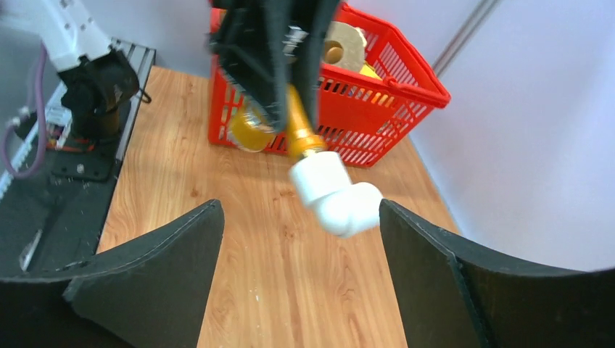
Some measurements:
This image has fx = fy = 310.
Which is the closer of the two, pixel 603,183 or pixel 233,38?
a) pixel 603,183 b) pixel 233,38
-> b
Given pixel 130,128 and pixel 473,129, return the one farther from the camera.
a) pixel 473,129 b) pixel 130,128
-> a
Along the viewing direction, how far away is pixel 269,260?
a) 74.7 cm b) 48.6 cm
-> b
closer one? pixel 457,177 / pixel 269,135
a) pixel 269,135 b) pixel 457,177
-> a
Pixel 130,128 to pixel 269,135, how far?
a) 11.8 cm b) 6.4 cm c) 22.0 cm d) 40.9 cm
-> d
